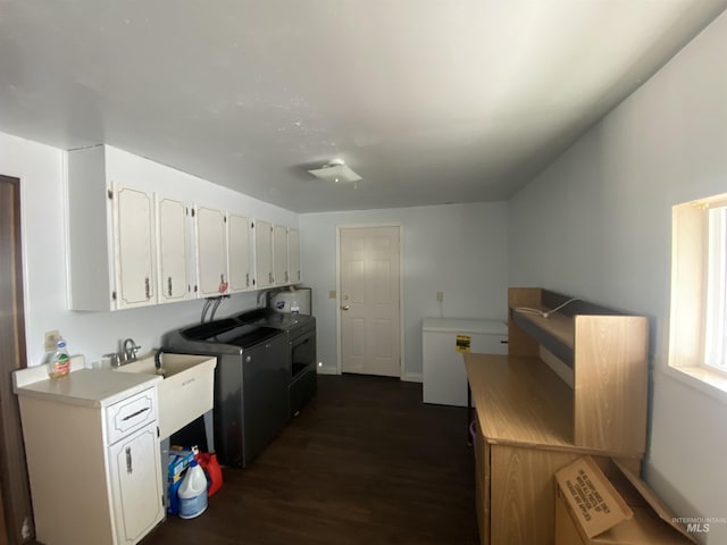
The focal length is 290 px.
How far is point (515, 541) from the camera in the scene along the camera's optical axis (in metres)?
1.35

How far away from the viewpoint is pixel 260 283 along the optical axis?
10.5 ft

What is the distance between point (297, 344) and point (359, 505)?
1539mm

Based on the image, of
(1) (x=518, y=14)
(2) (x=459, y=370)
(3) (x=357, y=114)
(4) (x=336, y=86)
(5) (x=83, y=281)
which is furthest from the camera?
(2) (x=459, y=370)

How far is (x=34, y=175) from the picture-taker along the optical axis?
1.71 meters

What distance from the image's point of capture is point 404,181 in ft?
8.57

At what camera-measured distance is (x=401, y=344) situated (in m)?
3.91

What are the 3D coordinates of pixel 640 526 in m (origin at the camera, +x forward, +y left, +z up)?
(1.01, -0.97, -0.89)

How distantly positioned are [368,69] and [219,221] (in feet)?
6.78

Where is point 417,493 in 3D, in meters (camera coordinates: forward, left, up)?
(2.00, -0.37, -1.52)

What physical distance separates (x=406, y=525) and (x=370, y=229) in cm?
309

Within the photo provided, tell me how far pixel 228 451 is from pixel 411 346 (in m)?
2.38

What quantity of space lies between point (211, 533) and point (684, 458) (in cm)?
232

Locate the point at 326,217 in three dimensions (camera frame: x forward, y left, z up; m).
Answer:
(4.11, 0.52, 0.78)

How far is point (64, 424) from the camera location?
59.8 inches

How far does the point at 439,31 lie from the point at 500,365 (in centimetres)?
217

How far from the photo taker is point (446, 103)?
1.33 meters

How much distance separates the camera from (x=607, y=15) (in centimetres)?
86

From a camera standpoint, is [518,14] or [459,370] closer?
[518,14]

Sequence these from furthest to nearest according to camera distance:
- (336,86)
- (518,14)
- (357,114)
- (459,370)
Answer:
1. (459,370)
2. (357,114)
3. (336,86)
4. (518,14)

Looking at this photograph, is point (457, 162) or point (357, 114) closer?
point (357, 114)

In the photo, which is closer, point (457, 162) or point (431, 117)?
point (431, 117)

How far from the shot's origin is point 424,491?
79.4 inches
